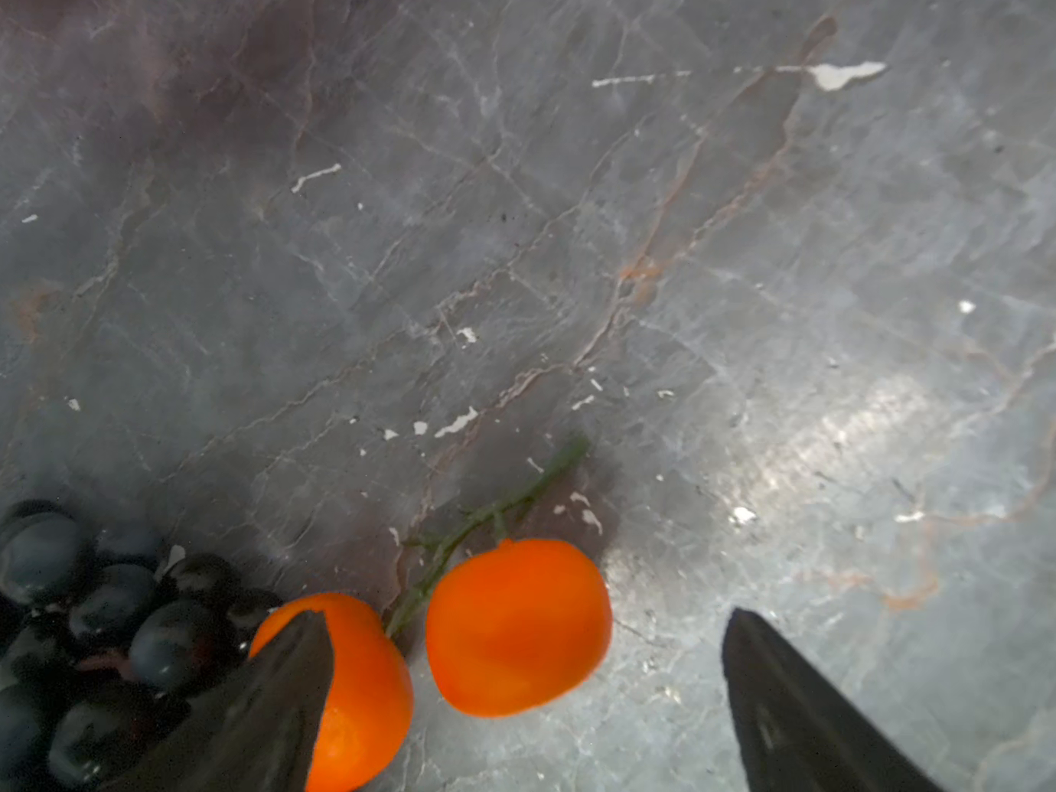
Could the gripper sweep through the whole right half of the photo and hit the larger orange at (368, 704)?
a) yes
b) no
b
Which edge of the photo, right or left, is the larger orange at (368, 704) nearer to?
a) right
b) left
b
